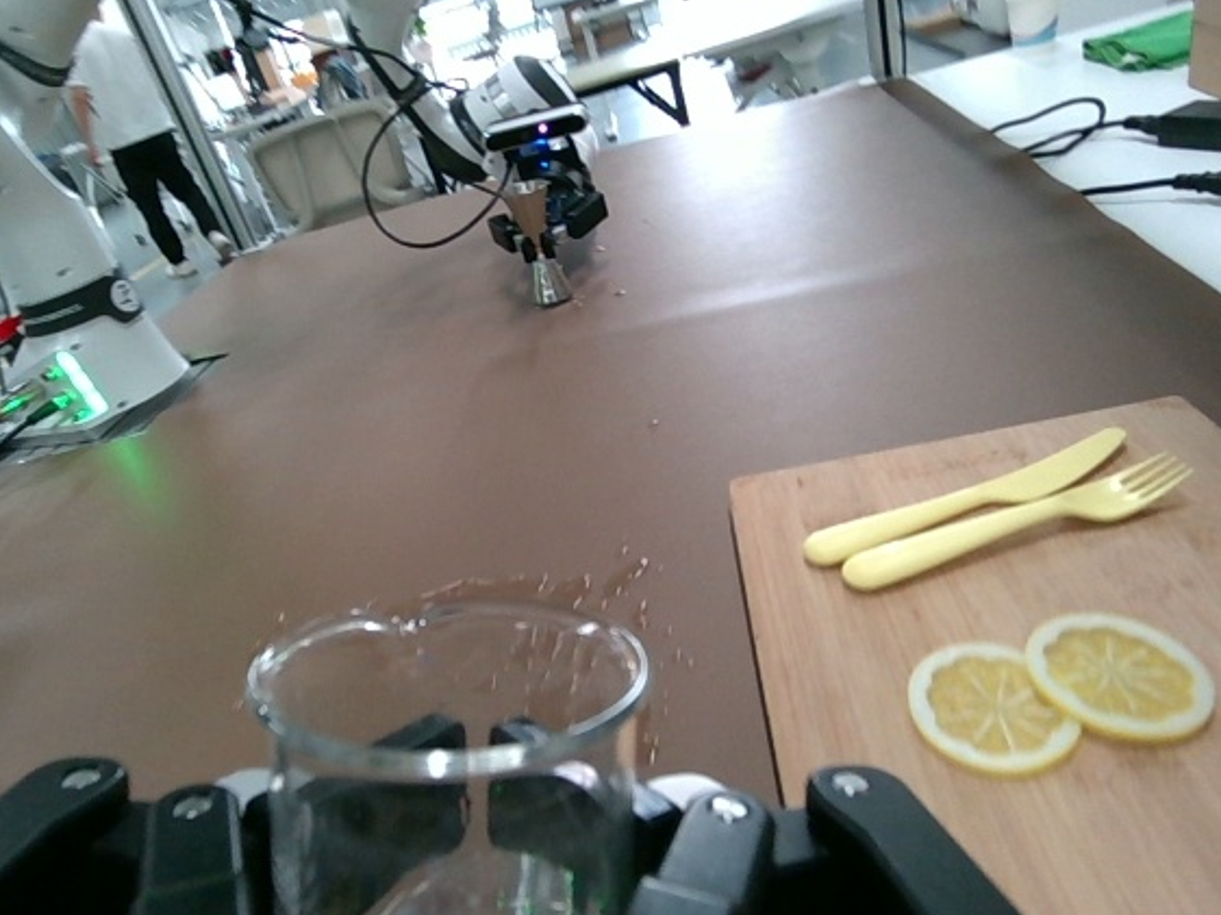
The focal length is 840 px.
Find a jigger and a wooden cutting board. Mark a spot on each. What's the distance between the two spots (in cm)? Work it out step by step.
Jigger: pixel (526, 196), depth ≈ 82.2 cm
Wooden cutting board: pixel (1111, 844), depth ≈ 25.9 cm
Difference in the image plane ≈ 40.2 cm
Depth difference = 82.2 - 25.9 = 56.3 cm
Distance = sqrt(difference in the image plane^2 + depth difference^2) = sqrt(40.2^2 + 56.3^2) = 69.2 cm
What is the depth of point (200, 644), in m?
0.52
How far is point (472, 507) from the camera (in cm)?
57.1
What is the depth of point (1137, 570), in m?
0.34
